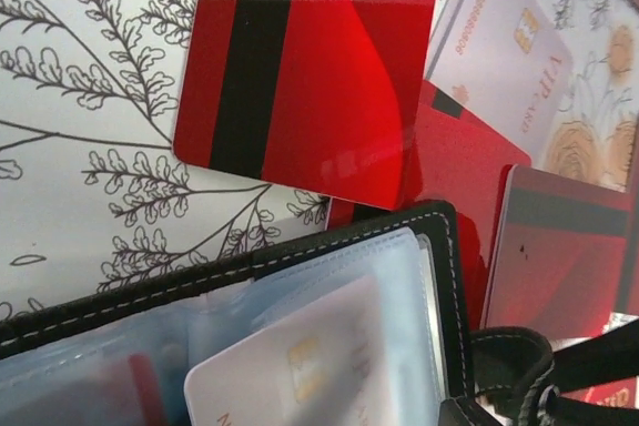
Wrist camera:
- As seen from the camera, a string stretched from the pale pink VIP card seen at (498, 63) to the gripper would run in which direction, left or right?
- left
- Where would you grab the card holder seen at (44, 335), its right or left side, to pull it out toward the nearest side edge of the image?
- left
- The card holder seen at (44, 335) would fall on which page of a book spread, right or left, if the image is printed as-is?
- left
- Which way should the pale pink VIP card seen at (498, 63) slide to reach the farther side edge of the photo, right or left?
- left
